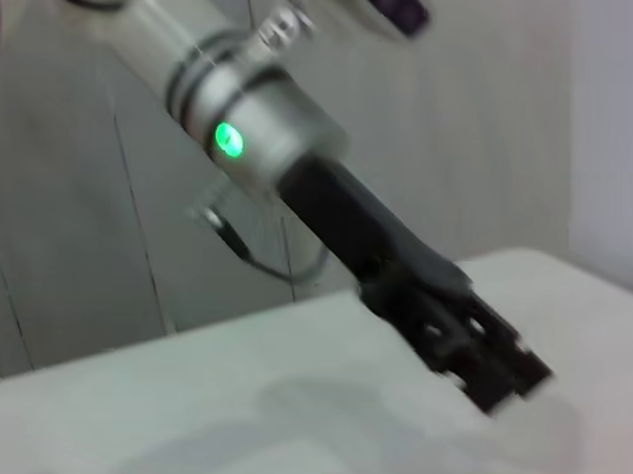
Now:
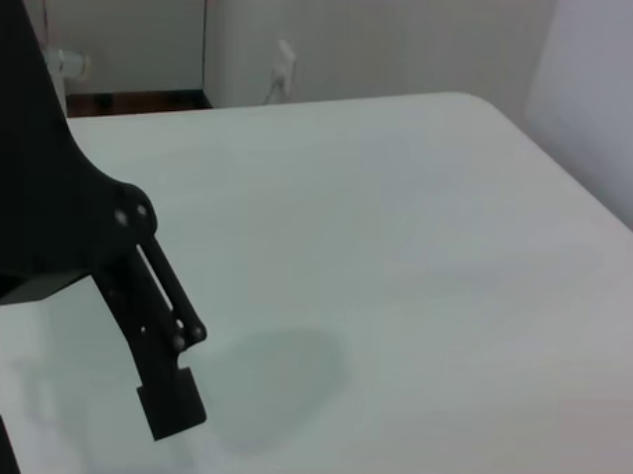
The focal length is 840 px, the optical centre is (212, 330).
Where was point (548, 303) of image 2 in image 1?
[622, 379]
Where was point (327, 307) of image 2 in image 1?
[438, 413]
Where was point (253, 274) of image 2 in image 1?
[373, 401]
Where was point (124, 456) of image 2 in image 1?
out of view
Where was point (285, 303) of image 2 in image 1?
[403, 415]
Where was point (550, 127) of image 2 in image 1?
[595, 256]
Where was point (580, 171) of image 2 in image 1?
[630, 284]
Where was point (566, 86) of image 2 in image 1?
[597, 222]
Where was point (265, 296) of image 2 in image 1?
[385, 414]
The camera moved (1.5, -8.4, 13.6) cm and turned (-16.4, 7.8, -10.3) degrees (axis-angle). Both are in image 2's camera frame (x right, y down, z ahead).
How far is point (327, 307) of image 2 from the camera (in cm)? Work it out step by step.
In image 1: (438, 413)
Lens distortion: small
Corrected for the turn = (438, 413) rotated by (16.4, -7.8, 10.3) degrees = (323, 201)
Shift in y = 201 - 307 = -106 px
Pixels from centre = 201 - 330 = -129 px
Depth = (focal length · move down - pixels from centre · move ahead) / shift = (840 · (-8.4) - (-129) · 13.6) / (-106) = (-7056 - (-1754.4)) / (-106) = -5301.6 / (-106) = 50.0 cm
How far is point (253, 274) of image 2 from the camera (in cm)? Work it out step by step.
In image 1: (373, 401)
Lens distortion: small
Corrected for the turn = (373, 401) rotated by (16.4, -7.8, 10.3) degrees = (264, 177)
Shift in y = 177 - 274 = -97 px
Pixels from centre = 177 - 330 = -153 px
Depth = (focal length · move down - pixels from centre · move ahead) / shift = (840 · (-8.4) - (-153) · 13.6) / (-97) = (-7056 - (-2080.8)) / (-97) = -4975.2 / (-97) = 51.3 cm
